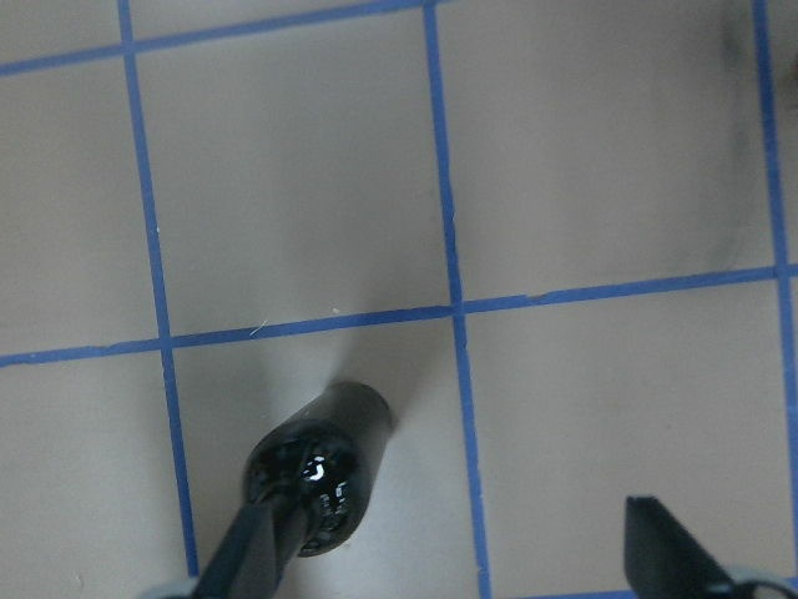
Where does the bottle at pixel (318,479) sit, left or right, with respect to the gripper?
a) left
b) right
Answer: a
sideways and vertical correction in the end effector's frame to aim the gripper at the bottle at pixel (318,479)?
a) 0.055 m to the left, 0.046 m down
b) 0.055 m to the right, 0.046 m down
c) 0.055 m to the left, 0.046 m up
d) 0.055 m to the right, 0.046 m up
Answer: a
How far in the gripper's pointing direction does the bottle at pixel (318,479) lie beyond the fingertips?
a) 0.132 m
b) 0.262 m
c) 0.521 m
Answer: a
